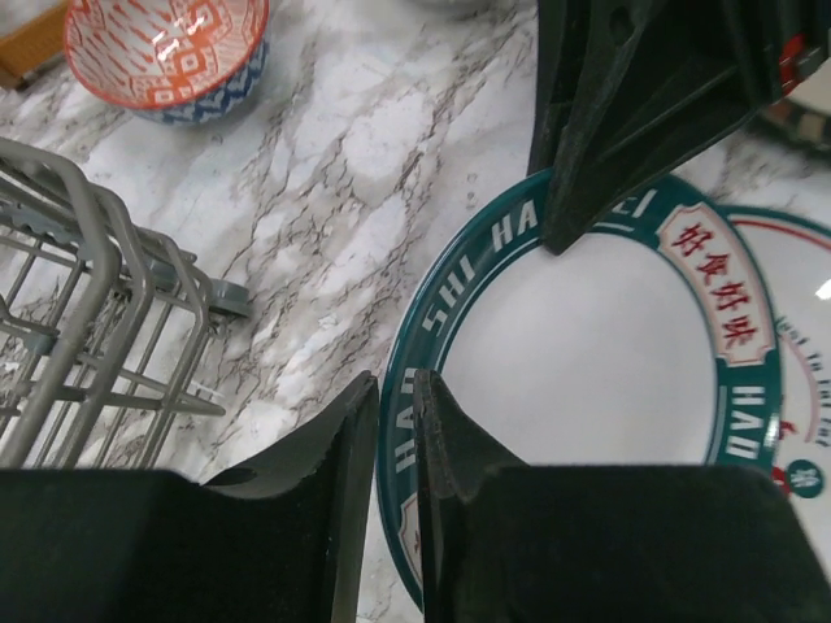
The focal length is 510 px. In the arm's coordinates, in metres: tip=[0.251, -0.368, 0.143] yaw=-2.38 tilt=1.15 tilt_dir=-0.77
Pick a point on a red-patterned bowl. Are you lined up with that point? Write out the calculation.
Red-patterned bowl: pixel (162, 44)
Spot straight below the gripper: (399, 386)
Gap right in the image ≈ -0.168 m
Gap up in the image ≈ 0.237 m
Image right, in the arm's axes = (cos(yaw), sin(yaw)) = (cos(-2.38), sin(-2.38)) = (-0.724, -0.690)
Image up, in the arm's axes = (-sin(yaw), cos(yaw)) = (0.690, -0.724)
Move = gap right · image right + gap up · image up = -0.168 · (-0.724, -0.690) + 0.237 · (0.690, -0.724) = (0.285, -0.056) m
Target = tip + move = (0.251, -0.368) + (0.285, -0.056) = (0.536, -0.424) m
Distance to move = √(0.285² + (-0.056)²) = 0.290 m
Lined up (within 0.02 m)? 0.290 ≥ 0.02, so no
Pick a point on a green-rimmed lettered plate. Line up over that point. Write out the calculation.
Green-rimmed lettered plate: pixel (584, 351)
Spot straight below the gripper: (399, 386)
Gap right in the image ≈ 0.070 m
Gap up in the image ≈ 0.019 m
Image right, in the arm's axes = (cos(yaw), sin(yaw)) = (cos(-2.38), sin(-2.38)) = (-0.724, -0.690)
Image up, in the arm's axes = (-sin(yaw), cos(yaw)) = (0.690, -0.724)
Move = gap right · image right + gap up · image up = 0.070 · (-0.724, -0.690) + 0.019 · (0.690, -0.724) = (-0.038, -0.062) m
Target = tip + move = (0.251, -0.368) + (-0.038, -0.062) = (0.213, -0.430) m
Distance to move = √((-0.038)² + (-0.062)²) = 0.073 m
Lined up before the move (within 0.02 m)? 0.073 ≥ 0.02, so no
